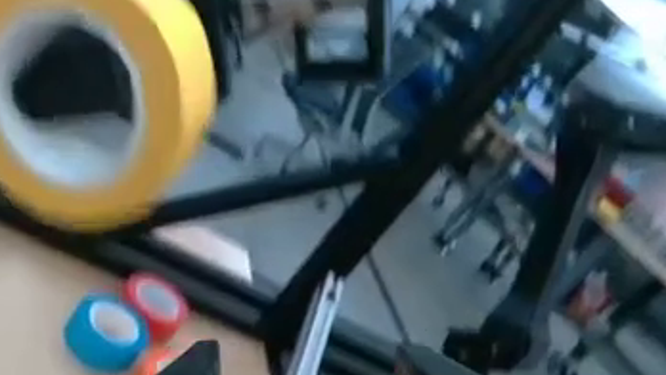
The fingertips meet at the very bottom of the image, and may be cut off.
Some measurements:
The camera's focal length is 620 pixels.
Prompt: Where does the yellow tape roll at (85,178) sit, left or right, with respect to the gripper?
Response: left

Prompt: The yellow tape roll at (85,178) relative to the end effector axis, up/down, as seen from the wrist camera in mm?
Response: 20 up

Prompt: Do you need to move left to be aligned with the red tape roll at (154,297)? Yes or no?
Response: Yes.

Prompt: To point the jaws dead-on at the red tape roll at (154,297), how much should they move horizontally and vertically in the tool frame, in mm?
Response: 93 left, then 168 down

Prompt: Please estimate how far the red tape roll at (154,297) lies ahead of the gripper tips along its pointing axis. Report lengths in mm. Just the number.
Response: 406

